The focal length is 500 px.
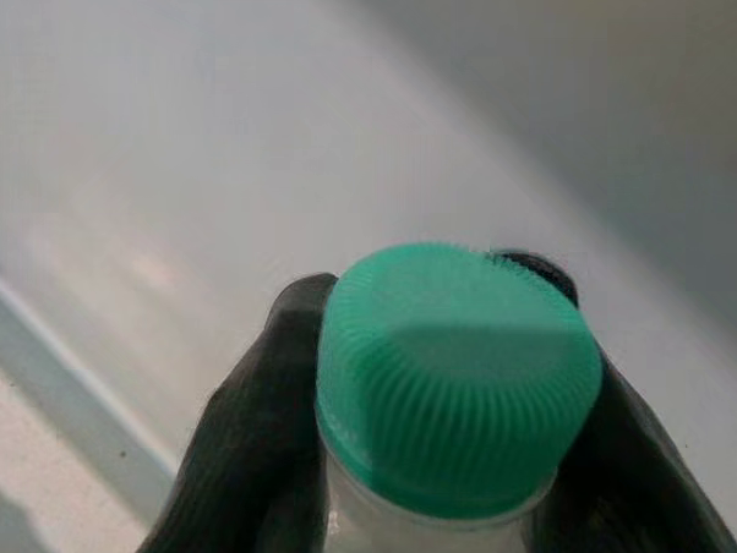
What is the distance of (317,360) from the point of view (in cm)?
6.2

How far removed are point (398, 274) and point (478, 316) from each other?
1.2cm

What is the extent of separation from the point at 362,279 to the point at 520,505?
1.35 inches

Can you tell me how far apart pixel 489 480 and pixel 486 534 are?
0.40 inches

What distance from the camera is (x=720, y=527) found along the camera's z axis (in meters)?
0.06

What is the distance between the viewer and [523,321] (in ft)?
0.21

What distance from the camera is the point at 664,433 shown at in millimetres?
63

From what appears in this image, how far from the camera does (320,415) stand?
6.0 cm

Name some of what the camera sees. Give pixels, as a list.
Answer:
- ribbed green screw cap (454,374)

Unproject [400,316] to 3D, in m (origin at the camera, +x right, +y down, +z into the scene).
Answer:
(0.004, 0.005, 0.060)

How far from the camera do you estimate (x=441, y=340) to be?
5.9 centimetres

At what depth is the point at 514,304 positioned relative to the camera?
6.4 cm

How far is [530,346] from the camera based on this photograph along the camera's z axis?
0.06m

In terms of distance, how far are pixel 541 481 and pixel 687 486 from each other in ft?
0.06

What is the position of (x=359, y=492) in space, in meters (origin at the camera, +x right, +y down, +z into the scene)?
(-0.001, 0.026, 0.060)
